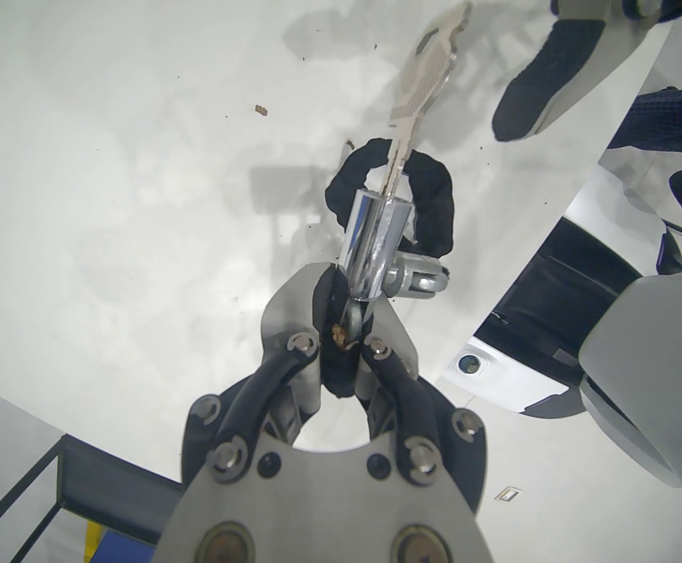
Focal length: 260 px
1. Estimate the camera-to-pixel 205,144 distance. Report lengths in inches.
8.7 inches.
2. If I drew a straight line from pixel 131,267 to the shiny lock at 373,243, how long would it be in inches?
10.9 inches.
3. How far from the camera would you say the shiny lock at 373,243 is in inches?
3.2 inches.
